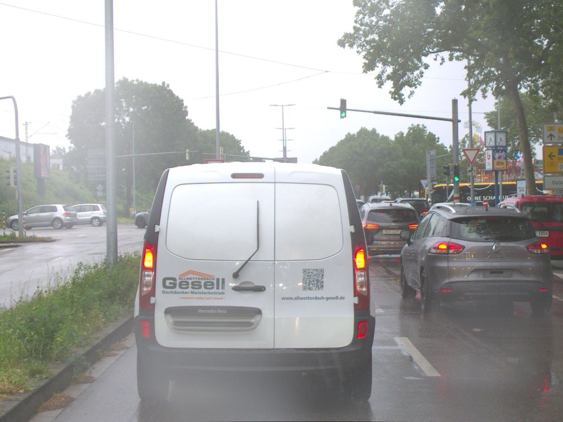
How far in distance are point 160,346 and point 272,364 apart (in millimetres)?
782

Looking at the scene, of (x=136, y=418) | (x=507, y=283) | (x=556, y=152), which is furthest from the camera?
(x=556, y=152)

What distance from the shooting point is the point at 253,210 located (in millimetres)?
8352

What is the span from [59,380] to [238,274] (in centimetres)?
177

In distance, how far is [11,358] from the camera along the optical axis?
9347 millimetres

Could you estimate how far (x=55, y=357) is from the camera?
32.9 feet

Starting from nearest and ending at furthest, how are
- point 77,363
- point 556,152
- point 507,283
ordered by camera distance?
1. point 77,363
2. point 507,283
3. point 556,152

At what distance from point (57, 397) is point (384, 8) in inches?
1478

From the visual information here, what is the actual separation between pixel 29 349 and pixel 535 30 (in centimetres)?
2600

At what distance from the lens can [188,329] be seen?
8.32m

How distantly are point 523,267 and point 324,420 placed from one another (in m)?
7.51

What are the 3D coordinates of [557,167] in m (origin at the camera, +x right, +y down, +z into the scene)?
(9.34, -1.45, 40.71)

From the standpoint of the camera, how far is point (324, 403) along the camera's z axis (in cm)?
832

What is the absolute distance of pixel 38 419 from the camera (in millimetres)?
8227

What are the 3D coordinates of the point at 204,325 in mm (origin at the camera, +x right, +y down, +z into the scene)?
(-527, 781, 8307)

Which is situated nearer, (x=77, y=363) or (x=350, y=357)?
(x=350, y=357)

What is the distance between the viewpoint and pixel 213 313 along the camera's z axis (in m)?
8.31

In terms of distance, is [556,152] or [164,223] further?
[556,152]

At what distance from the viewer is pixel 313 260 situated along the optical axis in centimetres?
831

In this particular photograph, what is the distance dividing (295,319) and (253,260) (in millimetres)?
495

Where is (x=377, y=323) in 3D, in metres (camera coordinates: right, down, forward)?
(0.66, 0.77, 8.34)

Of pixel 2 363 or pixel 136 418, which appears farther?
pixel 2 363

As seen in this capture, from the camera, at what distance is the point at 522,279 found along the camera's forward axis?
1523 centimetres
